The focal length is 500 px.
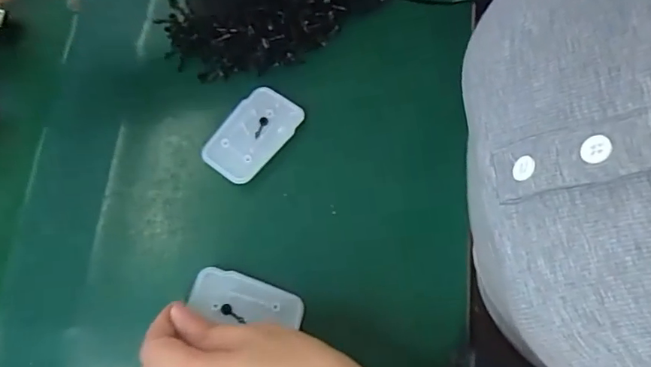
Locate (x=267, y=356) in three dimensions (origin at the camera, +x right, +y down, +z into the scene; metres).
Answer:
(-0.029, 0.085, 0.244)

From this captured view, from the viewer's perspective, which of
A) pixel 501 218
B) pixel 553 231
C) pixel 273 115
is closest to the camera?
pixel 553 231

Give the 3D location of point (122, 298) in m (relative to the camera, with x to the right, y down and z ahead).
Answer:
(-0.129, 0.073, 0.316)

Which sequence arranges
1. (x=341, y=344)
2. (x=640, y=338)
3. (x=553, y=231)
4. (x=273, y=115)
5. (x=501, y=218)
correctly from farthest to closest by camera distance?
(x=273, y=115) > (x=341, y=344) > (x=501, y=218) > (x=553, y=231) > (x=640, y=338)

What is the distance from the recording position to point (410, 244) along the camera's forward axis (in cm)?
33.1

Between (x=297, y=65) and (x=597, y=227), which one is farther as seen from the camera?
(x=297, y=65)

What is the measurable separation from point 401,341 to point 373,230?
73 millimetres

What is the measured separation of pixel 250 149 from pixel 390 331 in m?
0.151

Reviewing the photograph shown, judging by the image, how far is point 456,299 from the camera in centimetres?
31.3

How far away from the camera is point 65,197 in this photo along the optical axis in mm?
333

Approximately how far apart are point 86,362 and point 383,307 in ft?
0.609

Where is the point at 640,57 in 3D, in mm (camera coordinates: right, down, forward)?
(116, -47, 184)

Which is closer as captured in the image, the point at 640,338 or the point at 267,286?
the point at 640,338

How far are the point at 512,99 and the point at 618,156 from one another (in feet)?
0.188

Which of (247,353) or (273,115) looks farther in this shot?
(273,115)

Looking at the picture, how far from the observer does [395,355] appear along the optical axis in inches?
12.01

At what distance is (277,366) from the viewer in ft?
0.794

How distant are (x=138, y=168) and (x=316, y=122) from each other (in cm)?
12.4

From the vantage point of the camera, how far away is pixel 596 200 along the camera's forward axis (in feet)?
0.642

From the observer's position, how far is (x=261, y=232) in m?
0.337

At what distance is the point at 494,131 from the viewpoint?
0.776 feet

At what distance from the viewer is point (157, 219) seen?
1.081ft

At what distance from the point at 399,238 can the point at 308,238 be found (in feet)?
0.200
